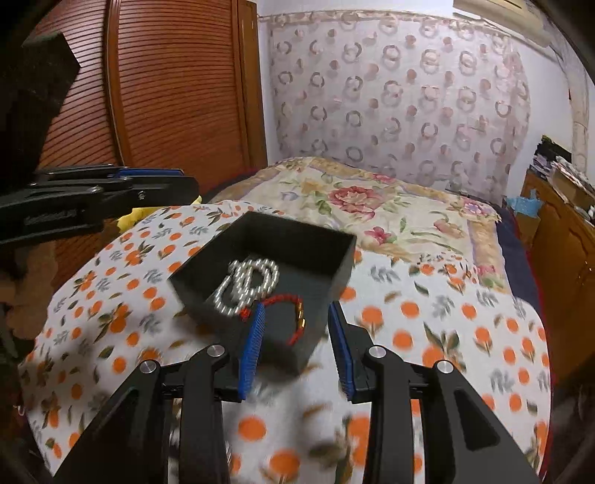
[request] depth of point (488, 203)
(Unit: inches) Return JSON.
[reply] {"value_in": 53}
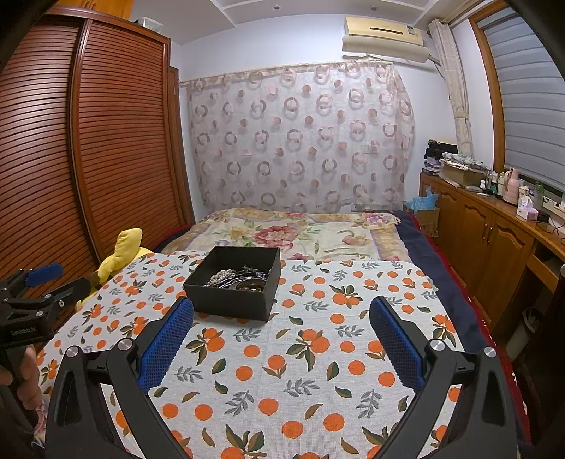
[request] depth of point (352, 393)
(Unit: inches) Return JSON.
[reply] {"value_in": 7}
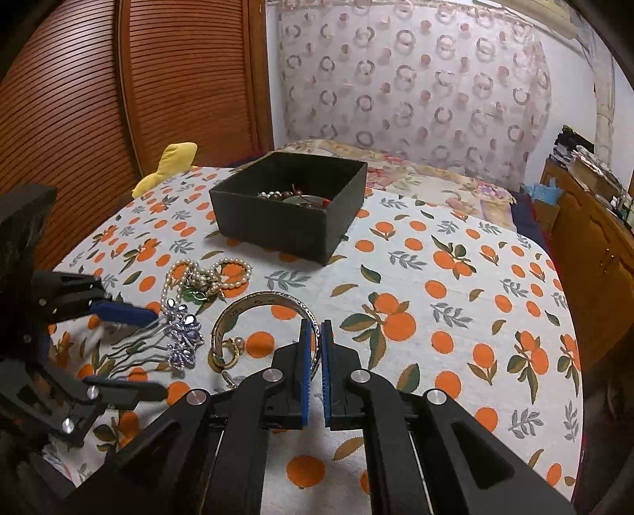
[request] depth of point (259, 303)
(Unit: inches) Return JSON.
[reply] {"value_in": 5}
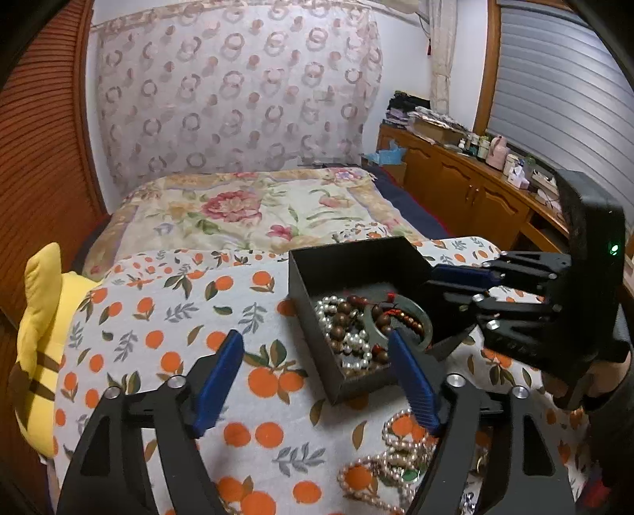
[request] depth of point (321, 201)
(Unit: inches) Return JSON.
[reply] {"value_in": 41}
